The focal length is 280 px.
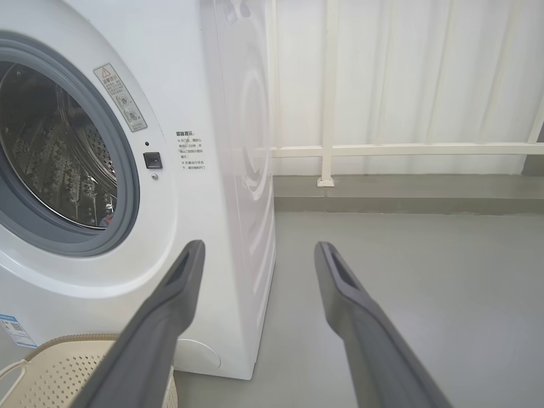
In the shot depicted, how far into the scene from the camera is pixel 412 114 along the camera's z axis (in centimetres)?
118.4

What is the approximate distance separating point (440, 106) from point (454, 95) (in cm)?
5.8

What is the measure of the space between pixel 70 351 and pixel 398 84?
1.333 meters

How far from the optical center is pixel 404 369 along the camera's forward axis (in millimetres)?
61

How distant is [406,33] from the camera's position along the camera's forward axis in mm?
1078

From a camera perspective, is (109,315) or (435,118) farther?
(435,118)

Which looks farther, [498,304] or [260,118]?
[498,304]

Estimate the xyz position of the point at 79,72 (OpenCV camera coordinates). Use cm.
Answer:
(-23.3, -16.0, 32.7)

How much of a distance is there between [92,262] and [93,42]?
13.41 inches

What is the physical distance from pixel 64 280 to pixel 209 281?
30.7 centimetres

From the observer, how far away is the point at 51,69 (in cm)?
32.3

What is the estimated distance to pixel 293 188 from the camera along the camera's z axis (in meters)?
1.265

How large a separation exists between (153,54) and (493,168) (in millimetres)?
1488

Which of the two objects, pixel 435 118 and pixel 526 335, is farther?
pixel 435 118

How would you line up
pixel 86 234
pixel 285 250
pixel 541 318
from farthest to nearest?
1. pixel 285 250
2. pixel 541 318
3. pixel 86 234

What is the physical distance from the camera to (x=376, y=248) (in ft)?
3.124

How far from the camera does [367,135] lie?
124.3 centimetres

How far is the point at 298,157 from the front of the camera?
133.3 centimetres

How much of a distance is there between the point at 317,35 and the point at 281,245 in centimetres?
80.6

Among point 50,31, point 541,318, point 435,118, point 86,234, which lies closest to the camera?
point 50,31

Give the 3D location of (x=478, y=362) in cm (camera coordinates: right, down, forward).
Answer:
(42.7, 32.8, 56.7)

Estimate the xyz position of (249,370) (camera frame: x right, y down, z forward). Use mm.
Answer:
(-44, 320, 507)

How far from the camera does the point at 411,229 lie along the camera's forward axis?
1.047 m
